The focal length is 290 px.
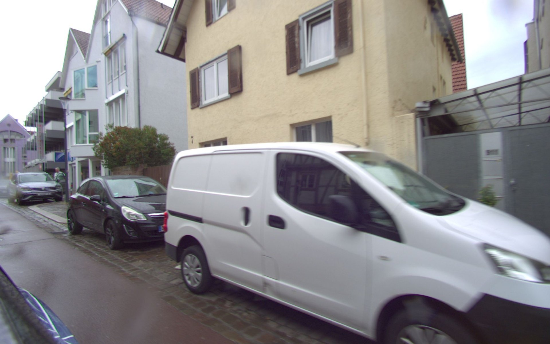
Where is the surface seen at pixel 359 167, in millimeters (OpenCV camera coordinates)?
(779, -29, 2494)

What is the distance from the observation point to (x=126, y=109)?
19.1m

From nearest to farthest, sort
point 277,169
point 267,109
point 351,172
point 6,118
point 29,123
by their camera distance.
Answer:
point 351,172 < point 277,169 < point 267,109 < point 29,123 < point 6,118

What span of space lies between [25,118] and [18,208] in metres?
37.8

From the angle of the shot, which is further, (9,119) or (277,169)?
(9,119)

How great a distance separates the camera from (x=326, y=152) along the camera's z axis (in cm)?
246

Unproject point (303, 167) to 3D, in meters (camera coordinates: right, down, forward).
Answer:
(0.30, -0.03, 2.59)

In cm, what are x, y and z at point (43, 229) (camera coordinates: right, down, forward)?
(-622, 154, 782)

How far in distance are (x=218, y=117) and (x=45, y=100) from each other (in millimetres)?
37009

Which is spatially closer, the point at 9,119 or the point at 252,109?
the point at 252,109

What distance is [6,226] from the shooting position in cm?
815

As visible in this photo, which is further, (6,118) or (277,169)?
(6,118)

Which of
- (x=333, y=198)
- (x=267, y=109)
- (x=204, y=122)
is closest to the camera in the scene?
(x=333, y=198)

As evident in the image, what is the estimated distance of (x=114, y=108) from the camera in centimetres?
2066

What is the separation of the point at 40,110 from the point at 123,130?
28.1 metres

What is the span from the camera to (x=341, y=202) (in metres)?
3.70

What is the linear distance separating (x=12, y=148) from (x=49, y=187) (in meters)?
57.1

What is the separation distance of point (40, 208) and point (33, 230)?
18.9 feet

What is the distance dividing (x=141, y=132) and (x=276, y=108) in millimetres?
10153

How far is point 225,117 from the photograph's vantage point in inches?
392

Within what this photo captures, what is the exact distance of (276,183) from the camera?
2749 millimetres

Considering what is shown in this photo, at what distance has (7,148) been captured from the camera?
2188 inches

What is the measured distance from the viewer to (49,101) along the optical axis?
33.2 m
